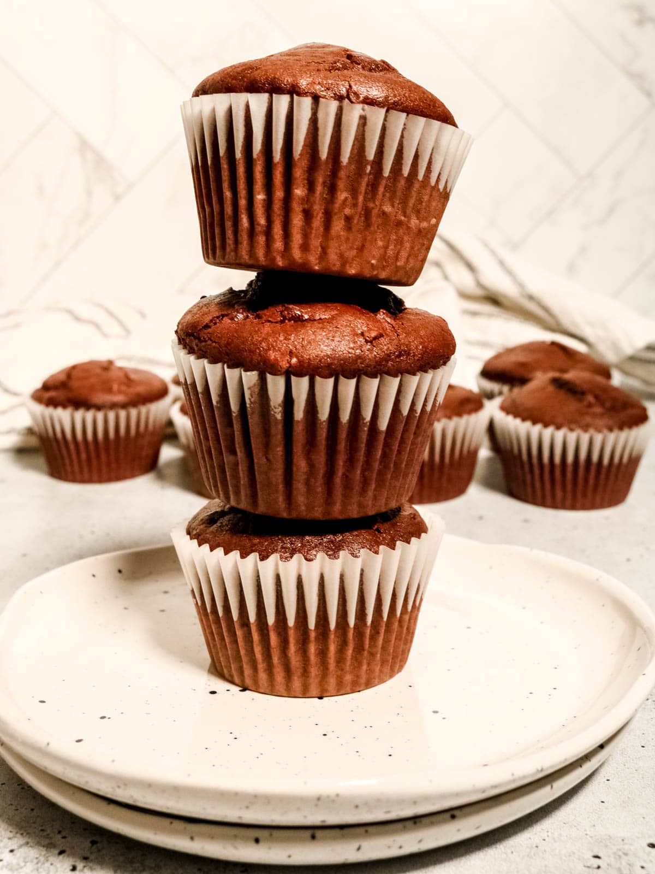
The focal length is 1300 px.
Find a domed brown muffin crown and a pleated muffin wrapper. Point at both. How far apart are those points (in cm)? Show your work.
Domed brown muffin crown: at (315, 332), depth ≈ 30.9 cm
Pleated muffin wrapper: at (318, 183), depth ≈ 30.6 cm
Gap in the image plane ≈ 3.5 cm
Depth gap = 30.9 − 30.6 = 0.3 cm
Straight-line distance = √(gap in the image plane² + depth gap²) = √(3.5² + 0.3²) = 3.5 cm
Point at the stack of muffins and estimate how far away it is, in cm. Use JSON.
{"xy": [313, 367], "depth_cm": 30.6}
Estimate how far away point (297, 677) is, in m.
0.33
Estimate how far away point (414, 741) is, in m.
0.30
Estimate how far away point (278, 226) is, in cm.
31.1
